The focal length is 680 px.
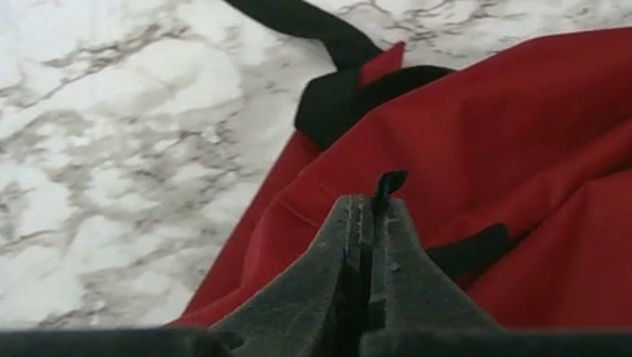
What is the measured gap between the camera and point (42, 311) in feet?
1.326

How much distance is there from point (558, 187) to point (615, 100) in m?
0.046

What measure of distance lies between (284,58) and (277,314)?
12.29 inches

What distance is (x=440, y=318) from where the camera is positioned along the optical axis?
0.266 ft

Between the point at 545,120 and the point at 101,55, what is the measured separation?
28.4cm

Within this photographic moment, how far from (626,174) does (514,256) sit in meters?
0.056

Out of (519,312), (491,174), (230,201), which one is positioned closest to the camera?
(519,312)

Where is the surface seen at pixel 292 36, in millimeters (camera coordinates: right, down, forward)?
(-12, -82, 387)

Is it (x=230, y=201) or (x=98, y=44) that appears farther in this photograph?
(x=98, y=44)

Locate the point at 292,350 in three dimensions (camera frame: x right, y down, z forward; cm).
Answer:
(-0.2, 1.8, 7.2)

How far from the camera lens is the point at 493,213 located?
26.9 centimetres

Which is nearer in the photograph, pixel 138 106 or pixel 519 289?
pixel 519 289

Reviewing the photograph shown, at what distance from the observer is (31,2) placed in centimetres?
46.4

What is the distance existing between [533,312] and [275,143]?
0.178 meters

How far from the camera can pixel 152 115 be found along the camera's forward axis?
1.340 feet

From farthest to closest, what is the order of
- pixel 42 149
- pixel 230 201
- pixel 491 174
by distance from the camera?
pixel 42 149, pixel 230 201, pixel 491 174

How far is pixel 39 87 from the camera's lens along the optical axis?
44.4cm

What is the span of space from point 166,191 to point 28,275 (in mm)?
95

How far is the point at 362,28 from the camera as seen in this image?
14.67 inches

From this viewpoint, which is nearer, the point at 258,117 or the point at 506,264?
the point at 506,264

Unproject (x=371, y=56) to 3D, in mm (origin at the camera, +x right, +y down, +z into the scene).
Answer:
(31, -65, 356)

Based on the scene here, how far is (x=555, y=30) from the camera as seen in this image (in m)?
0.333

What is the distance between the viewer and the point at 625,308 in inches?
9.15
